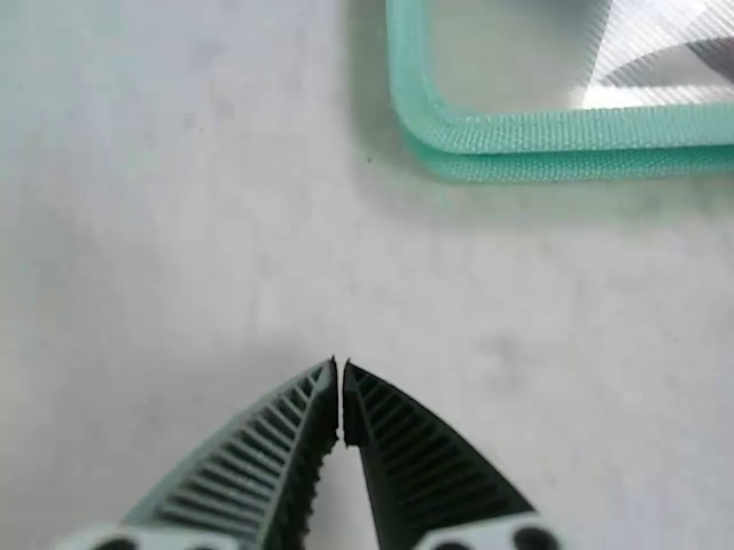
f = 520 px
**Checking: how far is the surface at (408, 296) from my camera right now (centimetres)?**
18.2 centimetres.

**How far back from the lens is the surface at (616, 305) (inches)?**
6.8 inches.

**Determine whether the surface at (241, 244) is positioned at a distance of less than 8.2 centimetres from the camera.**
Nope.

